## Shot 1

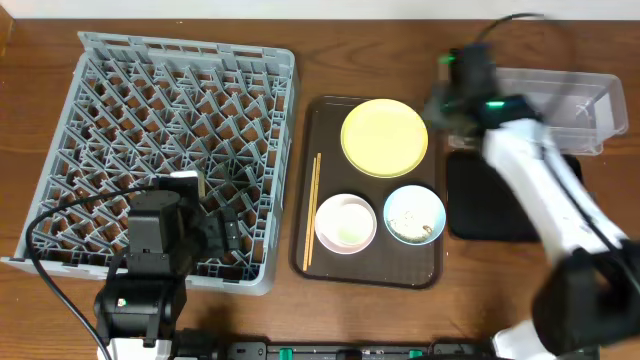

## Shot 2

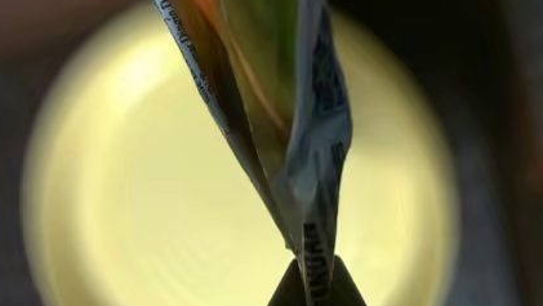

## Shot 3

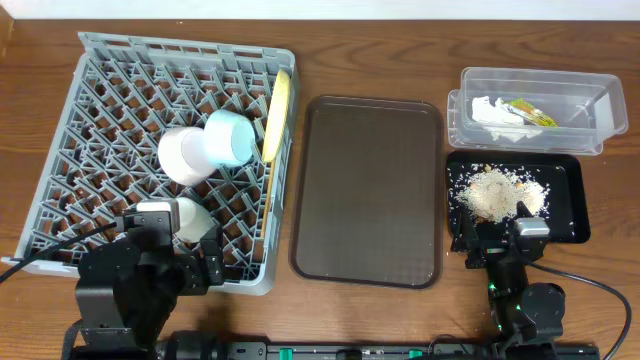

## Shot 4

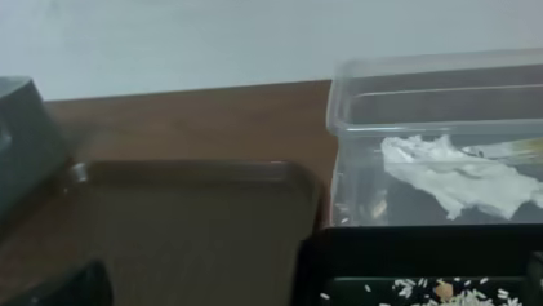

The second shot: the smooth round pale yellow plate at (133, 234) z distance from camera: 20.0 centimetres
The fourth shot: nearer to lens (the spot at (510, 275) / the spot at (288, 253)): the spot at (510, 275)
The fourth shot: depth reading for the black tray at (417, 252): 28.3 centimetres
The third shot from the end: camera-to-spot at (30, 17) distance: 22.0 centimetres
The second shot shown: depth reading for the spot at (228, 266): 19.5 centimetres
